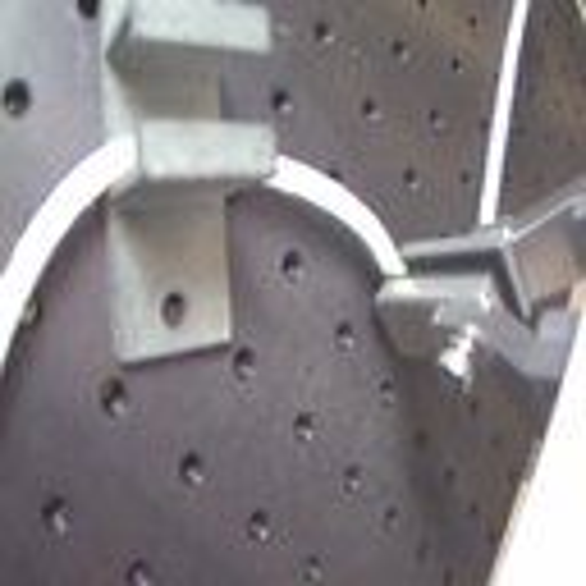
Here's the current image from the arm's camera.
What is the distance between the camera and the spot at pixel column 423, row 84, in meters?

0.162 meters

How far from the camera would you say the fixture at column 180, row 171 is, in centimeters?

8.1 centimeters

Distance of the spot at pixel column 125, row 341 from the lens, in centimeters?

9.9 centimeters

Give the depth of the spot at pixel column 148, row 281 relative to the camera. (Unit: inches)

4.0 inches

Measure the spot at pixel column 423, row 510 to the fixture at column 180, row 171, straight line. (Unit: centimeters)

13.2 centimeters

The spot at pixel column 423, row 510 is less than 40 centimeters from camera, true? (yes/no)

Yes

